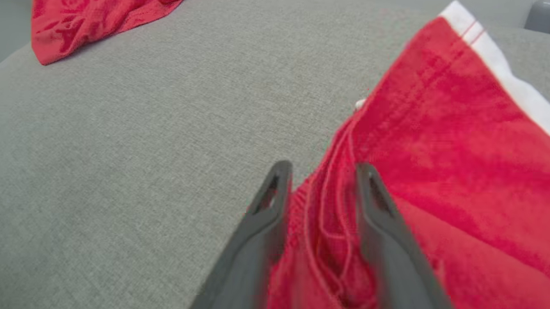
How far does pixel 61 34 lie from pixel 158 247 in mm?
296

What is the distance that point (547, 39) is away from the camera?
0.220 m

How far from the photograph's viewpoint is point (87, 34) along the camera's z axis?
365 mm

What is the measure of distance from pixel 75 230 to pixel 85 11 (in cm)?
28.2

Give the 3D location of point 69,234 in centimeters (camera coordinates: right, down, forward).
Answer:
(-13.0, 5.1, 22.0)

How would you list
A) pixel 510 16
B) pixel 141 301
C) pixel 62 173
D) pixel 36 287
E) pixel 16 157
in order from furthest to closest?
1. pixel 510 16
2. pixel 16 157
3. pixel 62 173
4. pixel 36 287
5. pixel 141 301

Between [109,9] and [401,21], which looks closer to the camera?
[401,21]

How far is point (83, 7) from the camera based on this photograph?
425mm

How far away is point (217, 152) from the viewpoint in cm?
22.0

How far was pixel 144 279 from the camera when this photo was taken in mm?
183

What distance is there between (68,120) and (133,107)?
2.49 inches

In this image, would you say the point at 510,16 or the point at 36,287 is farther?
the point at 510,16

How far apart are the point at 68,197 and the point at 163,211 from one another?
0.272ft

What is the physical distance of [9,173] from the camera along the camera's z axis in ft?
0.919

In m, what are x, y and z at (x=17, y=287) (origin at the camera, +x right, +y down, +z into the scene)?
(-0.158, 0.082, 0.213)

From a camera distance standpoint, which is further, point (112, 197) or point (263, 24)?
point (263, 24)

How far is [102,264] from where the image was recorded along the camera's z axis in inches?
7.81

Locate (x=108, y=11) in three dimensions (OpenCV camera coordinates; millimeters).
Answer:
(-183, -160, 377)

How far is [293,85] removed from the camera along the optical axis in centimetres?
24.2

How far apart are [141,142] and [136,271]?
0.098m

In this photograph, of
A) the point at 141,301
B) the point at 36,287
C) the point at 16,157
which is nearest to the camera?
the point at 141,301

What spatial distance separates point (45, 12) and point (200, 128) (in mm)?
337

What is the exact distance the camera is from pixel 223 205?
0.635ft
